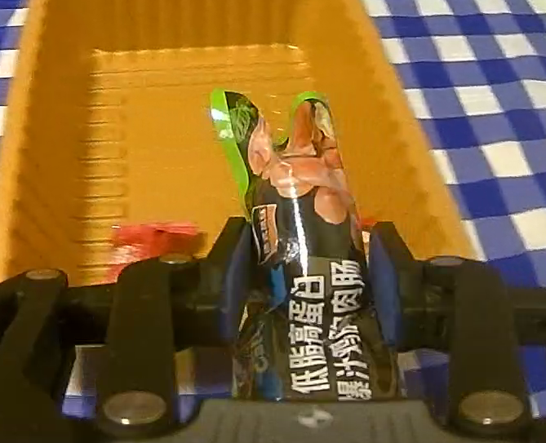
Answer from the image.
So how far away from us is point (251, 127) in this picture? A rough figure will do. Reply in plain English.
172 mm or so.
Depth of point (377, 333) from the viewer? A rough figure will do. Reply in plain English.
Looks like 134 mm.
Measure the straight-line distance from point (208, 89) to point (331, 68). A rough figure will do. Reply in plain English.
That's roughly 84 mm.
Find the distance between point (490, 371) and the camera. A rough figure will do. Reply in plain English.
Maybe 72 mm.
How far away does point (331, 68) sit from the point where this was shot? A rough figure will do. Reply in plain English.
Around 386 mm.
